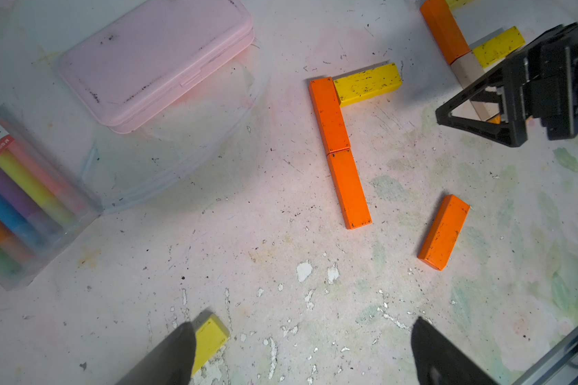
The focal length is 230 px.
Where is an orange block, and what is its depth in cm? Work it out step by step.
Pixel: (453, 211)
Edge pixels: (430, 265), (458, 198)
Span in pixels = sqrt((458 - 430)^2 + (265 - 198)^2) = 73 px
Physical span: about 8.8 cm
Depth = focal length * physical span / span in pixels = 230 * 8.8 / 73 = 27.7 cm
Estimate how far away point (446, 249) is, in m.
0.286
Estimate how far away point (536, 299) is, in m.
0.311
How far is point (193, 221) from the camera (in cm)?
25.9
